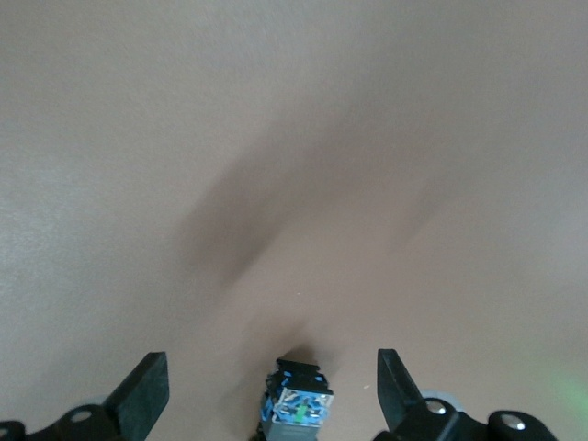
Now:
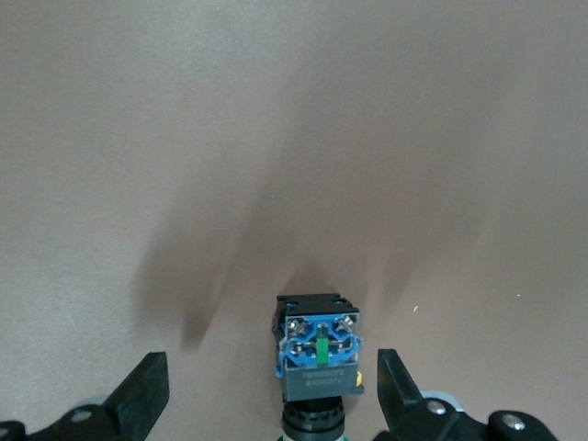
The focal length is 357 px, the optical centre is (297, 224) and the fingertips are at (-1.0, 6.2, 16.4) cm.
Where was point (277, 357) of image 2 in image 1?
[263, 402]
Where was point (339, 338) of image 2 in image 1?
[313, 407]
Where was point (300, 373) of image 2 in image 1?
[281, 425]
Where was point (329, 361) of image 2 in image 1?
[302, 421]
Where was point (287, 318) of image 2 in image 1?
[285, 389]
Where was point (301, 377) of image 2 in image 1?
[281, 428]
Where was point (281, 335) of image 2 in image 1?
[276, 397]
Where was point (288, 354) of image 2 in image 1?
[277, 411]
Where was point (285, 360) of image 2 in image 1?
[274, 414]
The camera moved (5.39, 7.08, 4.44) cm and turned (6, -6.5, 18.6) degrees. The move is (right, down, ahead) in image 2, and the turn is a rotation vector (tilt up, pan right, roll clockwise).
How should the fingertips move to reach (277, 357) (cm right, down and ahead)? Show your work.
In image 1: (263, 402)
Lens distortion: small
Without the rotation = (263, 402) rotated by (-6, 6.5, -18.6) degrees = (371, 447)
Parallax in x = 371 − 277 = 94 px
Pixels from centre = 371 − 297 = 74 px
Depth = (focal length × move right − pixels from centre × move ahead) ÷ parallax = (357 × 5.39 − 74 × 4.44) ÷ 94 = (1924.23 − 328.56) ÷ 94 = 1595.67 ÷ 94 = 17.0 cm
Right of the camera = (x − centre x) × depth ÷ focal length = (277 − 297) × 17.0 ÷ 357 = -1.0 cm
Down from the camera = (y − centre y) × depth ÷ focal length = (357 − 224) × 17.0 ÷ 357 = 6.3 cm
From the fingertips = (right, down, depth) − fingertips = (-1.0, 6.3, 17.0) − (-1.0, 6.2, 16.4) = (0.0, 0.1, 0.6) cm
Would closing now pinch that exact spot? yes
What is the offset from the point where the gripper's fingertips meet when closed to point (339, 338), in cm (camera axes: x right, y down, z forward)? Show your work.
In image 1: (313, 407)
Lens distortion: small
Without the rotation = (313, 407) rotated by (-6, 6.5, -18.6) degrees = (425, 438)
Parallax in y = 438 − 338 = 100 px
Pixels from centre = 438 − 224 = 214 px
Depth = (focal length × move down − pixels from centre × move ahead) ÷ parallax = (357 × 7.08 − 214 × 4.44) ÷ 100 = (2527.56 − 950.16) ÷ 100 = 1577.4 ÷ 100 = 15.8 cm
Right of the camera = (x − centre x) × depth ÷ focal length = (339 − 297) × 15.8 ÷ 357 = 1.9 cm
Down from the camera = (y − centre y) × depth ÷ focal length = (338 − 224) × 15.8 ÷ 357 = 5.0 cm
From the fingertips = (right, down, depth) − fingertips = (1.9, 5.0, 15.8) − (-1.0, 6.2, 16.4) = (2.9, -1.2, -0.6) cm
Would closing now pinch that exact spot? maybe
